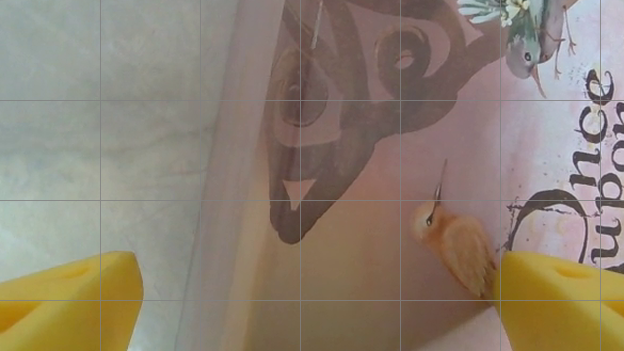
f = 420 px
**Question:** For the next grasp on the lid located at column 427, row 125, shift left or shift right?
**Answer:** Right.

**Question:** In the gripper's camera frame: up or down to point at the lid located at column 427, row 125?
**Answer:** Up.

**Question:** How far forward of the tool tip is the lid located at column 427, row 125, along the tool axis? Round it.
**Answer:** 1 cm.

